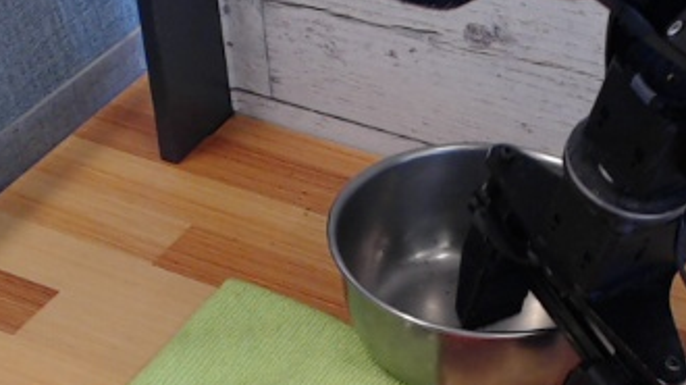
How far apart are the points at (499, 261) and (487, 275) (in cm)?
1.0
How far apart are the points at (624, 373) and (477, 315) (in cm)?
7.7
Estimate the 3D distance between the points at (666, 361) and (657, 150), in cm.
7.3
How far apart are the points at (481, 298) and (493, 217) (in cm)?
3.4
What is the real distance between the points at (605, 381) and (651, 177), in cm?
7.4
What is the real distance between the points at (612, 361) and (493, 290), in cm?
6.3
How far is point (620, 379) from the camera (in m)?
0.395
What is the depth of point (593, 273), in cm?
38.0
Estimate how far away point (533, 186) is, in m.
0.413
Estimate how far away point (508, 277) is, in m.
0.441
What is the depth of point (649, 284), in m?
0.401
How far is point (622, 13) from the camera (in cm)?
27.5
